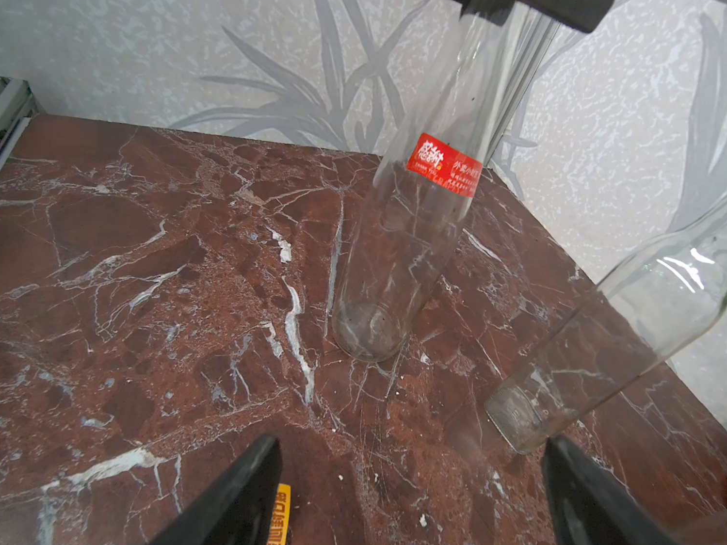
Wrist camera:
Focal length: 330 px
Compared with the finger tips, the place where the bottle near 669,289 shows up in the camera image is higher.
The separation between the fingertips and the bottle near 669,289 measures 0.17 m.
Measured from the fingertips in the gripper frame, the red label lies 0.01 m to the right, 0.05 m up and 0.12 m forward.
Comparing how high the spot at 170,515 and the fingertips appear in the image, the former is lower.
